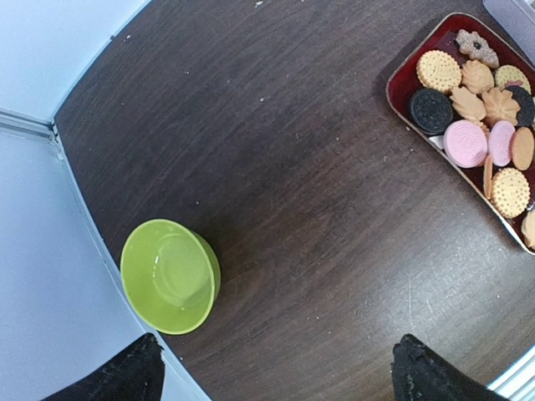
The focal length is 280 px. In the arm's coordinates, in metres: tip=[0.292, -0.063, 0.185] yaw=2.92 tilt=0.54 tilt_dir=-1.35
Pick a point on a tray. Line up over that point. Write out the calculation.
Tray: at (402, 85)
Going straight down, the gripper lands at: (323, 275)
Gap right in the picture ≈ 0.085 m
Gap up in the picture ≈ 0.184 m
Picture right, in the arm's axes = (cos(yaw), sin(yaw)) = (cos(2.92), sin(2.92)) = (-0.976, 0.220)
Picture up, in the arm's axes = (-sin(yaw), cos(yaw)) = (-0.220, -0.976)
Move = gap right × picture right + gap up × picture up = 0.085 × (-0.976, 0.220) + 0.184 × (-0.220, -0.976) = (-0.123, -0.161) m
Target = tip + move = (0.292, -0.063) + (-0.123, -0.161) = (0.169, -0.224) m
Length of the move = √((-0.123)² + (-0.161)²) = 0.203 m
Already lined up (within 0.02 m)? 0.203 ≥ 0.02, so no
